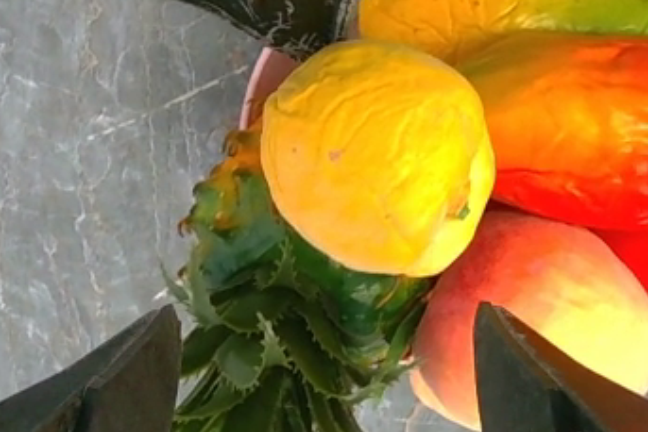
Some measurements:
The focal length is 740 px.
1. How far away from the viewer does the wrinkled yellow orange at pixel [375, 144] sit?
a) 17.1 centimeters b) 33.4 centimeters c) 65.2 centimeters
a)
2. Judging by the image, how wide do you think the wrinkled yellow orange at pixel [375, 144] is?
a) 5.8 centimeters b) 1.8 centimeters c) 3.2 centimeters d) 10.4 centimeters
a)
3. Please tell me the depth of the pineapple as seen from the camera.
a) 48.2 centimeters b) 22.5 centimeters
b)
